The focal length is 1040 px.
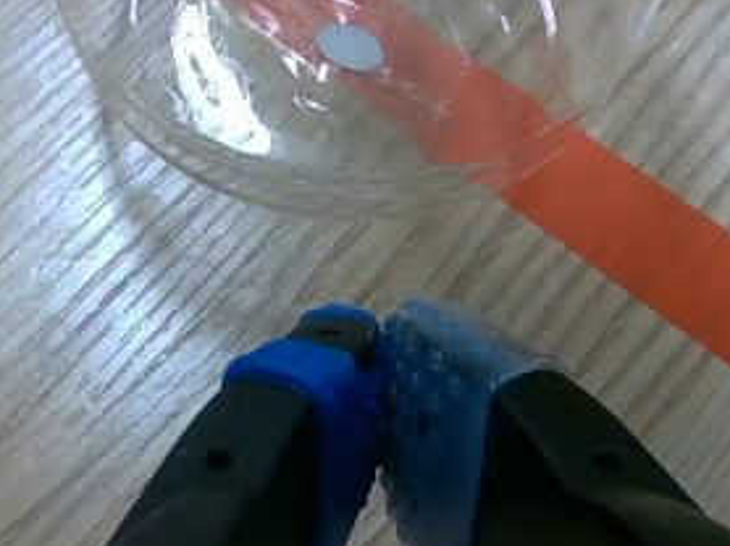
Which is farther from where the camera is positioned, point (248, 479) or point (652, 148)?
point (652, 148)

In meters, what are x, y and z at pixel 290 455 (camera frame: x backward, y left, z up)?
(-0.095, 0.007, -0.017)

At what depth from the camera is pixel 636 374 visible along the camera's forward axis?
159 millimetres

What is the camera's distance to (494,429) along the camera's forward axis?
10.1 cm

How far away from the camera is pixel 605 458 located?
9.3 centimetres

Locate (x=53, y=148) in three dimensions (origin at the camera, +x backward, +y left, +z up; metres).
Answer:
(-0.171, 0.052, 0.021)

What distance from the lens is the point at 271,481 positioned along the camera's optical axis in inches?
3.51

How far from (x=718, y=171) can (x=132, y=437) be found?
10.4 cm

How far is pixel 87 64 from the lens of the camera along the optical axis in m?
0.179

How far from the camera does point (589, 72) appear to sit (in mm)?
183

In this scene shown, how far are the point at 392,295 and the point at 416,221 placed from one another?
1.4 centimetres

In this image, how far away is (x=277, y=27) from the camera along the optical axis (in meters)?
0.183

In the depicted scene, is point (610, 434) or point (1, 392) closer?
point (610, 434)

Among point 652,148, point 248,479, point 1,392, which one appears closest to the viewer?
point 248,479

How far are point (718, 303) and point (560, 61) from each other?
5.0cm

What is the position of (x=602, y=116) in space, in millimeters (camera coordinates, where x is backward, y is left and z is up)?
(-179, -40, 26)

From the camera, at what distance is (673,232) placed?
0.557 feet

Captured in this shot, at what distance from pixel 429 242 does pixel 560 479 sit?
8.2 cm

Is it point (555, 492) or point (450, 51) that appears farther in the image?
point (450, 51)

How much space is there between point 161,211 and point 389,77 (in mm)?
46

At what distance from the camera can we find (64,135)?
0.173 m

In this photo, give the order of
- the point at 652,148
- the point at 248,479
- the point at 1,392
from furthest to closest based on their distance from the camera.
the point at 652,148 > the point at 1,392 > the point at 248,479
